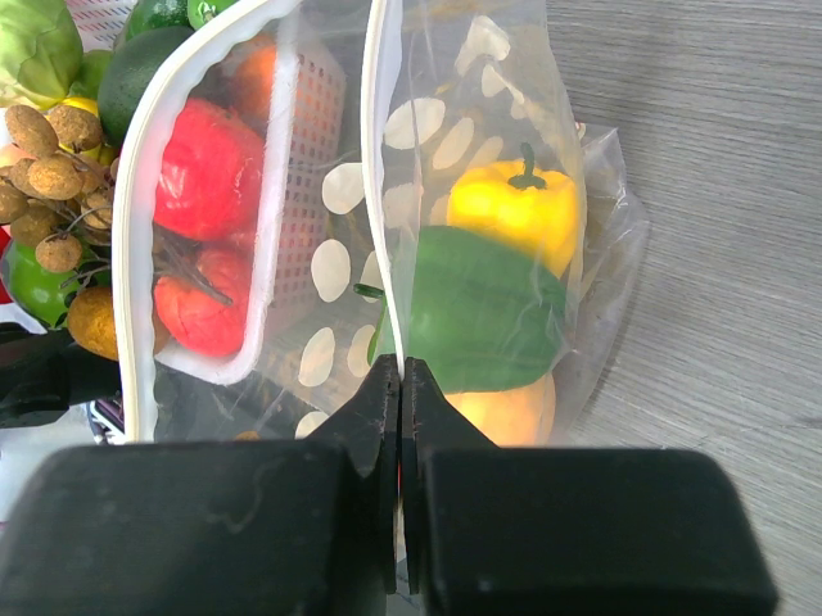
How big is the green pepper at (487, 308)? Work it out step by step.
Physical size ≈ 7.2 cm
Edges: (477, 390), (496, 243)
Size in the image = √((496 − 477)² + (390 − 243)²) = 148 px
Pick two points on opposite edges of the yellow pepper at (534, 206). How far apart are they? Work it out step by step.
Physical size ≈ 6.5 cm
Edges: (465, 173), (578, 227)
Size in the image = √((578 − 465)² + (227 − 173)²) = 125 px
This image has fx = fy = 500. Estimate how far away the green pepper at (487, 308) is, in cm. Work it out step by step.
Depth = focal length × physical size ÷ size in the image = 500 × 7.2 ÷ 148 = 24.3 cm
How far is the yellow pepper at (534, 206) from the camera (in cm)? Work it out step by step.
Depth = focal length × physical size ÷ size in the image = 500 × 6.5 ÷ 125 = 26.0 cm
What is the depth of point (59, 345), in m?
0.47
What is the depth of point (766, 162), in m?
0.26
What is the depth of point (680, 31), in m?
0.28
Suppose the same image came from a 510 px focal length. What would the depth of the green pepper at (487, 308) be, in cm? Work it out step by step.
Depth = focal length × physical size ÷ size in the image = 510 × 7.2 ÷ 148 = 24.8 cm
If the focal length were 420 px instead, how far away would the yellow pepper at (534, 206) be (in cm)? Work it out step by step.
Depth = focal length × physical size ÷ size in the image = 420 × 6.5 ÷ 125 = 21.8 cm
